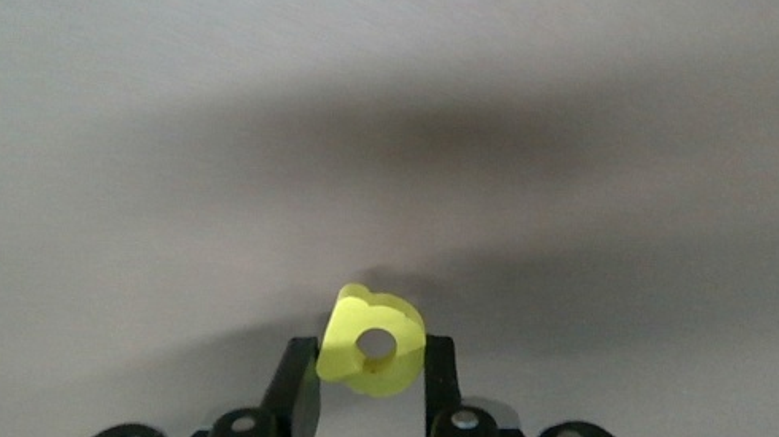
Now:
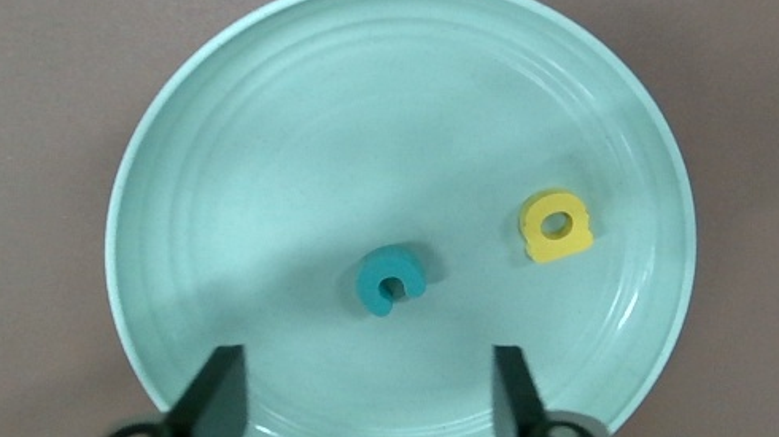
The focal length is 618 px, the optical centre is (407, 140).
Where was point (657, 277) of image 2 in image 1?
out of view
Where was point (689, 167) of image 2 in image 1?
out of view
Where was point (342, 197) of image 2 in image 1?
out of view
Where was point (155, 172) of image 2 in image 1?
out of view
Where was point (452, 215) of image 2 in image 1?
out of view
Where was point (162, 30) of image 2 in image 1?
out of view
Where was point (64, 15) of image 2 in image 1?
out of view
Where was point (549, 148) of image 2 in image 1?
out of view
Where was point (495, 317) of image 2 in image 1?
out of view
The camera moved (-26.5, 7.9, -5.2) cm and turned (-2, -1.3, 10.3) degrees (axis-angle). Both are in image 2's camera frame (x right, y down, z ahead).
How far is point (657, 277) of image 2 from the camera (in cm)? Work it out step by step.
Match in image 1: out of view, so can't triangulate
Depth by eye ≈ 21.8 cm
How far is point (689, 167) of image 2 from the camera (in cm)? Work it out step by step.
Match in image 1: out of view, so can't triangulate
Depth by eye ≈ 23.1 cm
